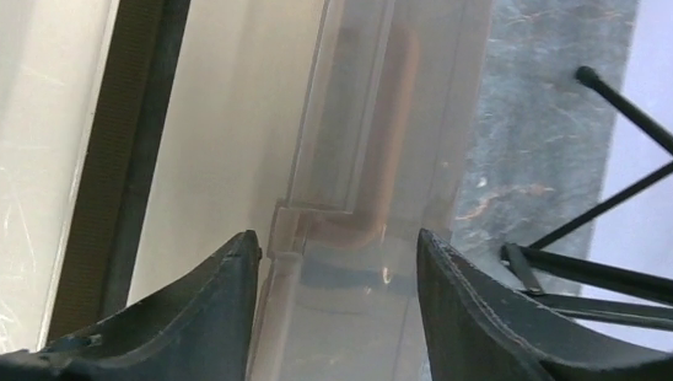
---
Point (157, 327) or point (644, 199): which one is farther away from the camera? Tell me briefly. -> It would be point (644, 199).
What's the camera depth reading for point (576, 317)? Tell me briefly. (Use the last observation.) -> Looks like 31.1 cm.
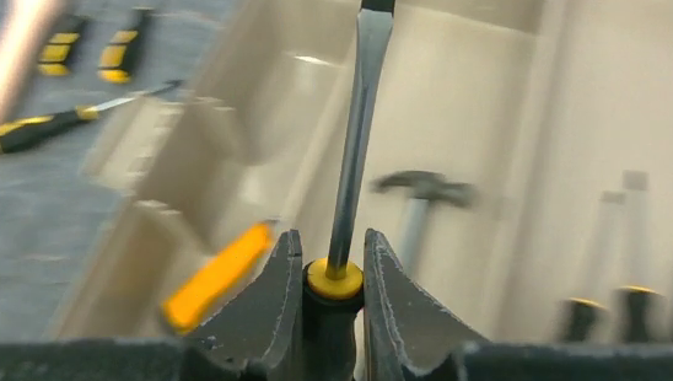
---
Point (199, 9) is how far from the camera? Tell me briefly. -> I'd estimate 63.3 cm.
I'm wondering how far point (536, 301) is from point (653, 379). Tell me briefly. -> It comes to 26.5 cm.
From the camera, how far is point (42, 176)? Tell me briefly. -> 54.4 cm from the camera.
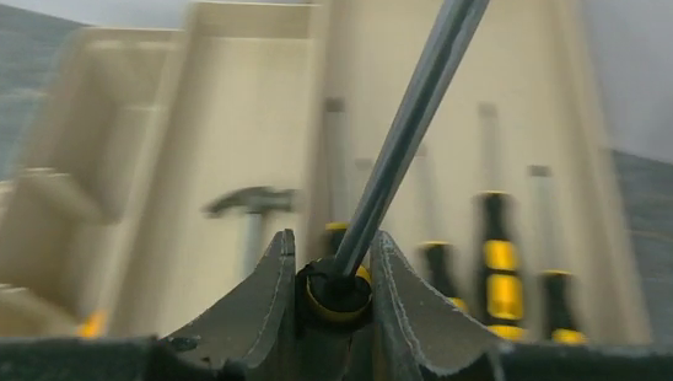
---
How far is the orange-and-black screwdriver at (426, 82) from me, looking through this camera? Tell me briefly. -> Maybe 10.5 cm.
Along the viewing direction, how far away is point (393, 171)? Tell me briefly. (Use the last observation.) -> Around 11.5 cm.
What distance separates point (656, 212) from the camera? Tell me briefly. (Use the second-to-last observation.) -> It's roughly 29.8 cm from the lens.
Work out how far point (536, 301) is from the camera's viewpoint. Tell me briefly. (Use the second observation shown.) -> 27.8 cm.
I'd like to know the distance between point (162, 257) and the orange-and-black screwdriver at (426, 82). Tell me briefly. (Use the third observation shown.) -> It comes to 31.6 cm.
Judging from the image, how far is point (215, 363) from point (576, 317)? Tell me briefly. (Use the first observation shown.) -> My estimate is 27.2 cm.
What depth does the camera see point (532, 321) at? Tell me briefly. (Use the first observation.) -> Looks like 8.3 cm.
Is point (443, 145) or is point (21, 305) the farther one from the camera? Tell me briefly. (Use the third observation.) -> Probably point (21, 305).
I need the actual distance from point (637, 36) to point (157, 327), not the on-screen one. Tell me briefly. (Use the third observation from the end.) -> Best guess: 69.6 cm.
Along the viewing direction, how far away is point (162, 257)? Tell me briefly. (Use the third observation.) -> That's 37.9 cm.
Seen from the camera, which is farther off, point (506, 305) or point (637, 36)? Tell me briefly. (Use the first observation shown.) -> point (637, 36)
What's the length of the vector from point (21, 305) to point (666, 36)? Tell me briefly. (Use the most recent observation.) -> That's roughly 57.3 cm.
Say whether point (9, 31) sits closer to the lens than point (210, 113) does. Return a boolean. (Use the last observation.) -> False
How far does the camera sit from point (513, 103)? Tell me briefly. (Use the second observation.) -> 41.0 cm from the camera.
